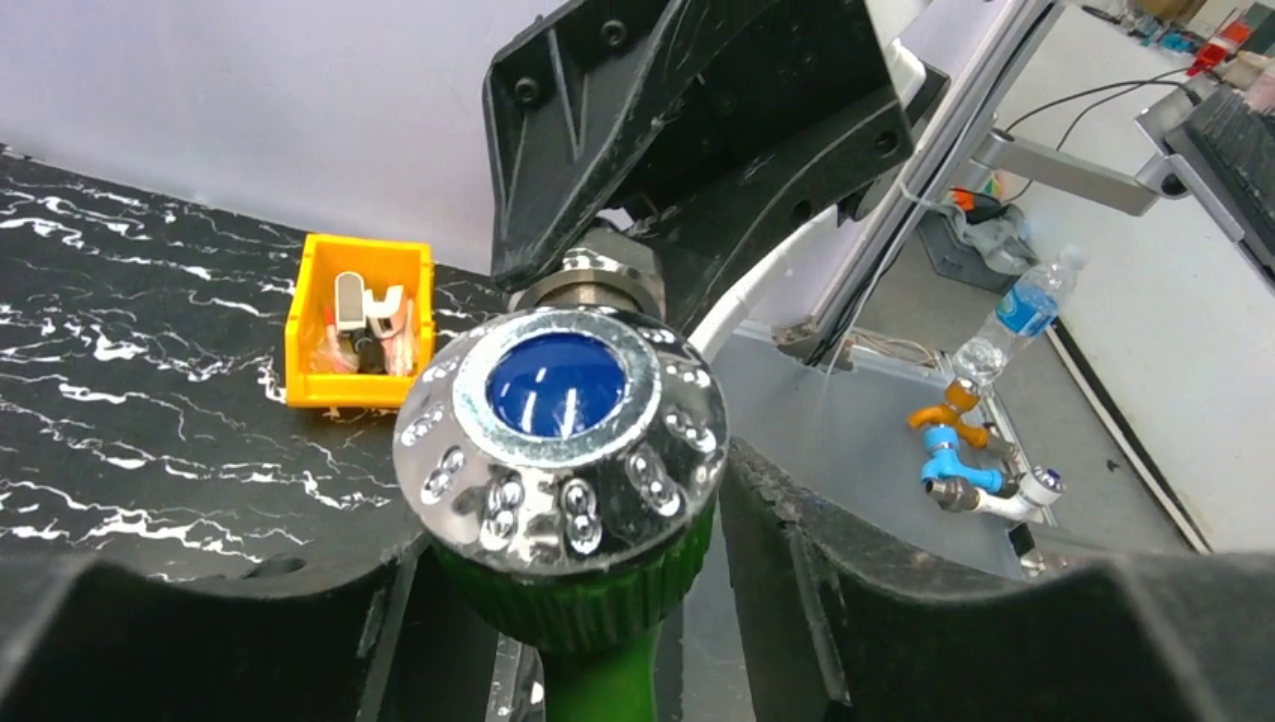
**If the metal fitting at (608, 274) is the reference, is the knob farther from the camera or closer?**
Closer.

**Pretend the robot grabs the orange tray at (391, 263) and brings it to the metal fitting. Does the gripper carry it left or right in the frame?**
Right.

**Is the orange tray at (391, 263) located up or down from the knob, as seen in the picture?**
Up.

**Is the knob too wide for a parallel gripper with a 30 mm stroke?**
Yes.

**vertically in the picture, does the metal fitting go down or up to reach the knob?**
Down.

